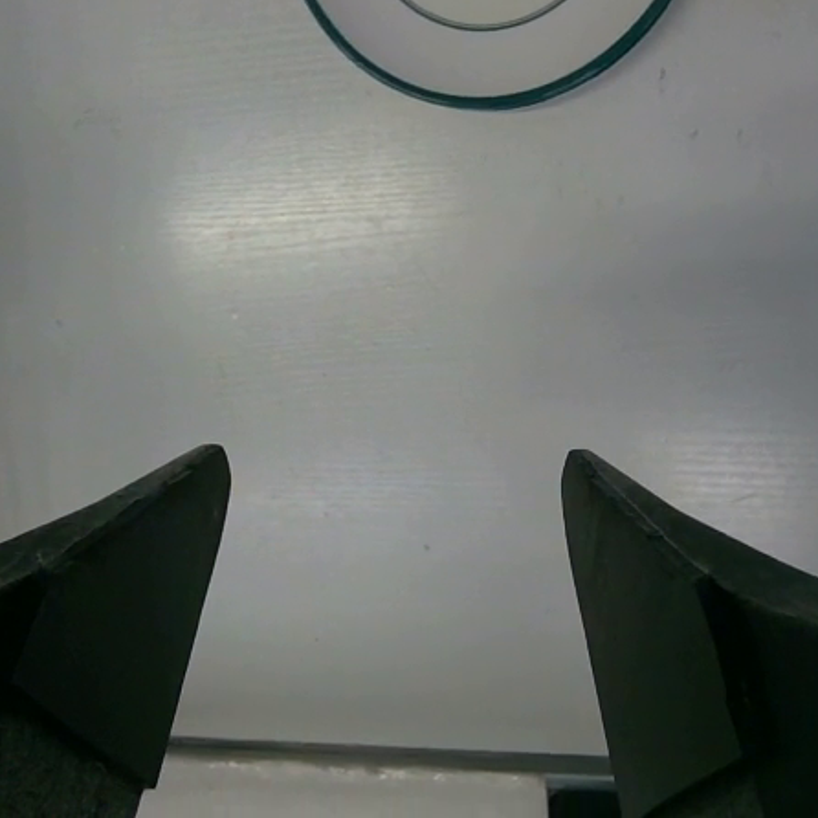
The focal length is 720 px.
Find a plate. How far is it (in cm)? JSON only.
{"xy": [463, 21], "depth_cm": 32.5}
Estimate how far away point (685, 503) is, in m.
0.371
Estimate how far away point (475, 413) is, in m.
0.379
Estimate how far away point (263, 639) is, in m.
0.439
